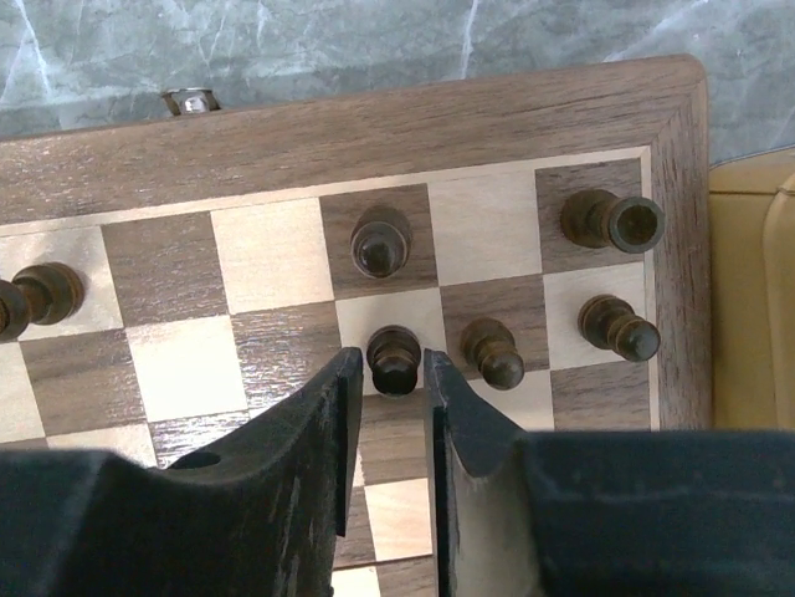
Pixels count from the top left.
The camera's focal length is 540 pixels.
Prompt: Could you tell me how far to the left or right the board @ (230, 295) is from the fingers? [metres]
Response: left 0.047 m

Prompt: Depth reading at the board? [metres]
Response: approx. 0.155 m

